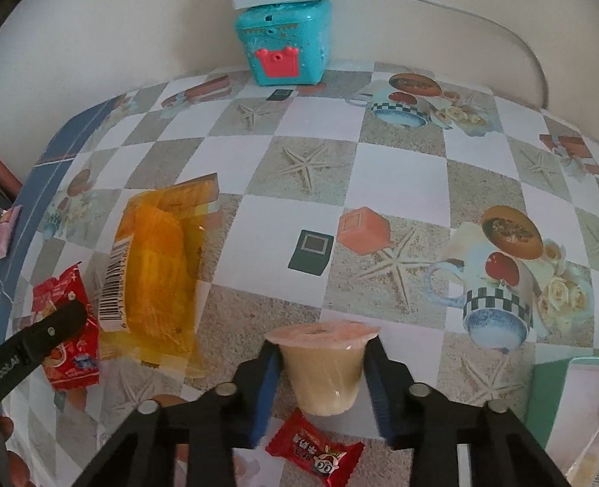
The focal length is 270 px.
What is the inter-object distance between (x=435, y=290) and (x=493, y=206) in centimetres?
7.9

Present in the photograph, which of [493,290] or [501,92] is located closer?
[493,290]

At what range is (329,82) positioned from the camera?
0.232 m

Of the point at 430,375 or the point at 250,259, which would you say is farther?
the point at 250,259

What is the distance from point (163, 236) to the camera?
0.431ft

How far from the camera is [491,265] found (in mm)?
128

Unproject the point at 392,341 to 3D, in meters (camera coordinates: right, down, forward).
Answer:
(0.046, 0.048, 0.120)

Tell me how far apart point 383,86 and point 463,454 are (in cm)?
29.3

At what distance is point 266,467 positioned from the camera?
0.099m

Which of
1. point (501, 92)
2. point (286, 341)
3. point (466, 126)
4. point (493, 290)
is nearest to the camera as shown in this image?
point (286, 341)

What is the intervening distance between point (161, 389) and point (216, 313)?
0.060 metres

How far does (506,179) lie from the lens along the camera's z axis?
15.3 centimetres

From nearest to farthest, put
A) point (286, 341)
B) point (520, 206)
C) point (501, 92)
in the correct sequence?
point (286, 341)
point (520, 206)
point (501, 92)

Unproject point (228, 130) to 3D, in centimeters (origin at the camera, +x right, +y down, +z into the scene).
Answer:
(-6.3, -9.9, 21.4)

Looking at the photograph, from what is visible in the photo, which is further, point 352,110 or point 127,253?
point 352,110

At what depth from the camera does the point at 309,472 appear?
0.285 feet

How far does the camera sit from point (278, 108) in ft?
0.718

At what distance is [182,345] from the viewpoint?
12.5 centimetres

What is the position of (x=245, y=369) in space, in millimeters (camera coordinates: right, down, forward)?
(-20, 45, 88)

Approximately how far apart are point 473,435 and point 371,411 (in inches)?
2.41

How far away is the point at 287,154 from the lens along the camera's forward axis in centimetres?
18.7

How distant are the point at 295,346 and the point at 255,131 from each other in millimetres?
176

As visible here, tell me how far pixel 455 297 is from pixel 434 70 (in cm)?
25.6
